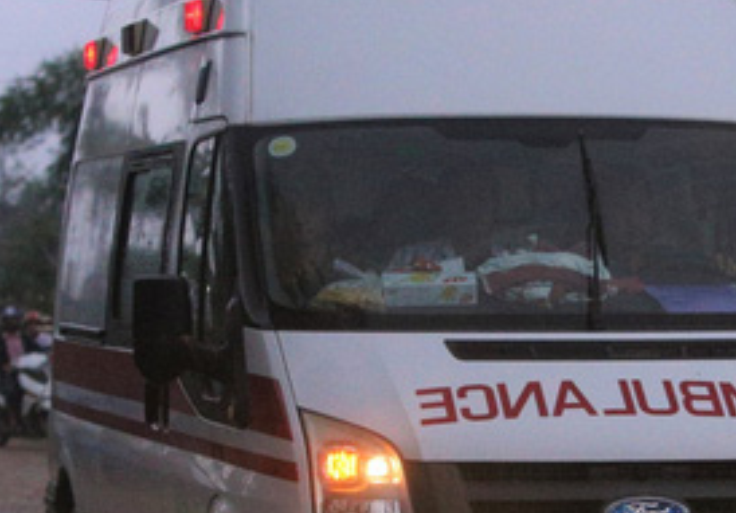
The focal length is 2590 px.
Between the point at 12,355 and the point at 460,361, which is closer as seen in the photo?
the point at 460,361

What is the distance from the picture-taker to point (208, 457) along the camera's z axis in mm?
8114

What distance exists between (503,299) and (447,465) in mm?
785

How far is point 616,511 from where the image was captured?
7.21 meters

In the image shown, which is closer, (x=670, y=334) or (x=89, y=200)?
(x=670, y=334)

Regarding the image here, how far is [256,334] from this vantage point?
25.2ft

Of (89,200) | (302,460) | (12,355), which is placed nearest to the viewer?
(302,460)

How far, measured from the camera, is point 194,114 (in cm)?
874

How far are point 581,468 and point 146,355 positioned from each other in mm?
1547

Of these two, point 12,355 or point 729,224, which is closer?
point 729,224

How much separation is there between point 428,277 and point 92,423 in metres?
2.80

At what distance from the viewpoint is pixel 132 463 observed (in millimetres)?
9384

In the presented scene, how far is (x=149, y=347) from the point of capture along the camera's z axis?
7.94m

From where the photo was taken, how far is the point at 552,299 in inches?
307

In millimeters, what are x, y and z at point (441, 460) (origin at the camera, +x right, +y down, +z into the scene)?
(205, 566, 7169)

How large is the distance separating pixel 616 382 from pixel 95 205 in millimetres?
3792

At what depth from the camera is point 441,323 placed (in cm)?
766

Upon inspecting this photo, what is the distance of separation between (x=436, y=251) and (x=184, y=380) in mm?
1081

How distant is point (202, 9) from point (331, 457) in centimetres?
218

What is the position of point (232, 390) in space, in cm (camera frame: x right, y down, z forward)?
(-41, 41, 782)

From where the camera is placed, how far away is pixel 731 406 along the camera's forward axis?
7.36m

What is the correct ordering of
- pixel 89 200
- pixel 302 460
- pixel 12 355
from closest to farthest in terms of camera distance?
pixel 302 460, pixel 89 200, pixel 12 355

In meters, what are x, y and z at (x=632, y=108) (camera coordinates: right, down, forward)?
(0.84, -0.47, 8.29)
